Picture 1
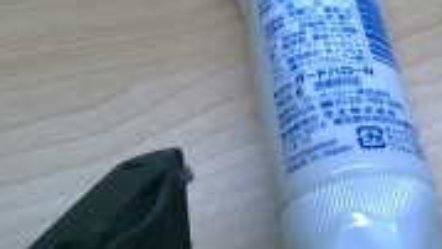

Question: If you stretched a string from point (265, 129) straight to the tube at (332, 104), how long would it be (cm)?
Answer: 2.2

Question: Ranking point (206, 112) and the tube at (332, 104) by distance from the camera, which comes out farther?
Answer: point (206, 112)

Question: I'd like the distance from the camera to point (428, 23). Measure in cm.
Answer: 17.5

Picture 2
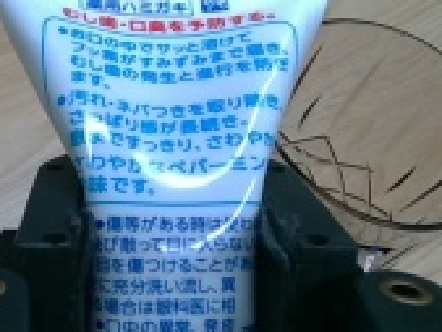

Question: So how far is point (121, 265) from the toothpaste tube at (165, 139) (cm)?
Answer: 2.0

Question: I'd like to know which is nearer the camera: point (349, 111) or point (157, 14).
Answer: point (157, 14)

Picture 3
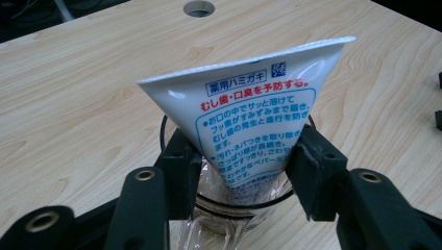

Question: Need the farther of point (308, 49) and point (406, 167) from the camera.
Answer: point (406, 167)

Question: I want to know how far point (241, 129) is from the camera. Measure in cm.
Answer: 7.6

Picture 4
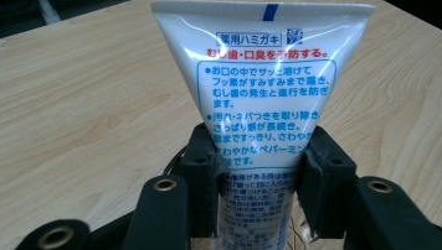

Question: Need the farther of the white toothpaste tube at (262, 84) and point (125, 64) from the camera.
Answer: point (125, 64)

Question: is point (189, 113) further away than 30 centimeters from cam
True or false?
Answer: False

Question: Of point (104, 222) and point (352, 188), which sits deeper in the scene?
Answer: point (104, 222)

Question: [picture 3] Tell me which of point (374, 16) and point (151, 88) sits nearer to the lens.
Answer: point (151, 88)

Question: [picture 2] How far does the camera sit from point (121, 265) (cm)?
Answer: 8.5

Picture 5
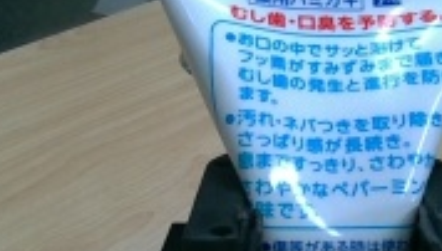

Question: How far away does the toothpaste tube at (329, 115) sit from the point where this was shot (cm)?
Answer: 8.4

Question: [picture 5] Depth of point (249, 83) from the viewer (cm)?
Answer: 8.5

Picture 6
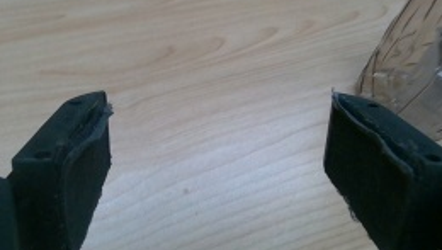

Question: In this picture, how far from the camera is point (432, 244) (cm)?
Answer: 7.5

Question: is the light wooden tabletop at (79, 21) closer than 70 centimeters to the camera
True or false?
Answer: True

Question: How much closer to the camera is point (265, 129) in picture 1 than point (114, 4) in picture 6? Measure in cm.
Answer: 16.0

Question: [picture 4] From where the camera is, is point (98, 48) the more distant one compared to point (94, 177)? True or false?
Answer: True

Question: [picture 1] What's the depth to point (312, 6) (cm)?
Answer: 14.1

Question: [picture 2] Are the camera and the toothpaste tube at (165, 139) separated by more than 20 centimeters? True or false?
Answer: False

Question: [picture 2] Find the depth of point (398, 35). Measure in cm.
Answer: 20.3

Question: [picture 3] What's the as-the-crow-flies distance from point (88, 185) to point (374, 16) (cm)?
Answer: 45.4

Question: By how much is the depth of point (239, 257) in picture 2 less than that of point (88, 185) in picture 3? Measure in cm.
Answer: 10.5

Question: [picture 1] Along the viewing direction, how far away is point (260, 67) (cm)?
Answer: 14.5

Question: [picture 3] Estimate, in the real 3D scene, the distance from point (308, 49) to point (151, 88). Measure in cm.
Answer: 4.7

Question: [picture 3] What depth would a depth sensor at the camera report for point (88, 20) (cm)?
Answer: 32.3

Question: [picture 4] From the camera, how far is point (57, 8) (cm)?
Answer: 137.7

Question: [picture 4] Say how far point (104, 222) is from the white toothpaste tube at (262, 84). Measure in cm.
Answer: 16.5

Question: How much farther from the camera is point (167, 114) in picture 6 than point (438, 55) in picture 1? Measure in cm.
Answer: 7.7

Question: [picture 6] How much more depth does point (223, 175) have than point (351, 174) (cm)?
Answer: 13.9

